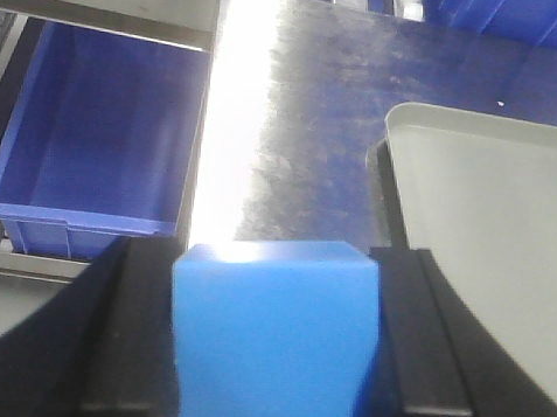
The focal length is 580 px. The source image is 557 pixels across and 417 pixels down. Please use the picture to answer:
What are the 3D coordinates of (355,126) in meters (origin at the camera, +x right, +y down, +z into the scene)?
(0.057, -0.061, 0.432)

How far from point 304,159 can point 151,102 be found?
0.781m

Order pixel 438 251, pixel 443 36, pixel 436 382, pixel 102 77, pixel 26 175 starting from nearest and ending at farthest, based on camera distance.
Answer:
pixel 436 382
pixel 438 251
pixel 443 36
pixel 26 175
pixel 102 77

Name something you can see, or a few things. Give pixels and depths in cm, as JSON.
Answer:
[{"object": "blue block", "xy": [278, 348], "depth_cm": 9.6}]

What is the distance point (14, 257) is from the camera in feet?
2.949

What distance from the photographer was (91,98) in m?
1.079

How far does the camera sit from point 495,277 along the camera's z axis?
37.6cm

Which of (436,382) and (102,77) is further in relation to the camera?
(102,77)

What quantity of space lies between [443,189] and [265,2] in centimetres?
22.7

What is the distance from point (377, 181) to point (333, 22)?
0.179 metres

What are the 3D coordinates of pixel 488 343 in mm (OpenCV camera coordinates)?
(32, 20, 92)

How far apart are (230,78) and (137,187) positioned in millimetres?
603

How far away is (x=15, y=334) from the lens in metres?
0.084

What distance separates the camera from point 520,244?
398 millimetres

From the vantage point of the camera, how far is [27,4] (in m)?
0.568

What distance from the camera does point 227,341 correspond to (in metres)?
0.095

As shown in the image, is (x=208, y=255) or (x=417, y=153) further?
(x=417, y=153)

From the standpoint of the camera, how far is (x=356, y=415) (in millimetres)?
98
